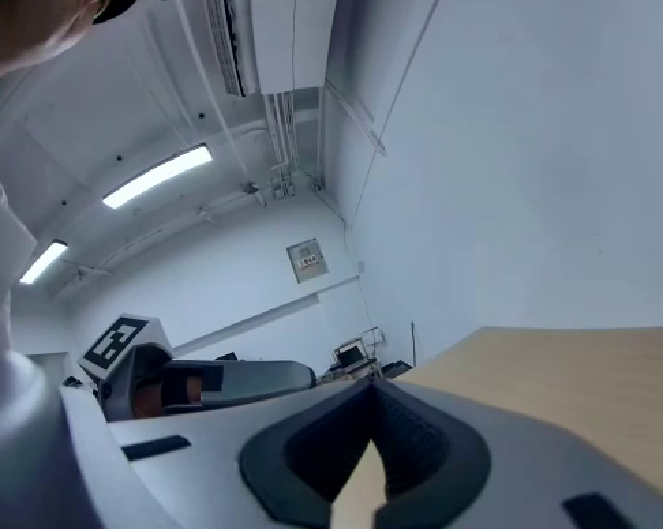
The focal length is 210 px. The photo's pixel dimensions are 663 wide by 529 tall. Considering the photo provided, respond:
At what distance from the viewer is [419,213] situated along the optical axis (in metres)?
1.166

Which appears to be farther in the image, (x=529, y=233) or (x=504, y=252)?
(x=504, y=252)

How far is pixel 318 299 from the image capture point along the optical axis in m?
2.849

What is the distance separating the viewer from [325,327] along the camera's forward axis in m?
2.785

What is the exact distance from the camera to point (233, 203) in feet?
9.584

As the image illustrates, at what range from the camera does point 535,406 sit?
10.19 inches

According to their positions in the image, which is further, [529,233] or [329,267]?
[329,267]

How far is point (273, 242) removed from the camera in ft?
9.711

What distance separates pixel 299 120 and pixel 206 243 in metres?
2.117

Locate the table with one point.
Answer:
(598, 375)

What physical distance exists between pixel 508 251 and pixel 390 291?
1447 mm

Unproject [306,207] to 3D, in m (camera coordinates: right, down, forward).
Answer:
(-0.383, -0.839, 3.071)

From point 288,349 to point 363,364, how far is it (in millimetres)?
1092

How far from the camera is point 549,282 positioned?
0.476m

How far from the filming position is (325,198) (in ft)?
10.190

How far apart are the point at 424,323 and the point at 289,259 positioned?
6.591ft

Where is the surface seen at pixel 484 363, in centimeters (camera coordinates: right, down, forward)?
(53.5, 34.9, 55.4)

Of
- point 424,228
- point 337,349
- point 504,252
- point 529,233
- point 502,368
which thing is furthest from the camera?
point 337,349
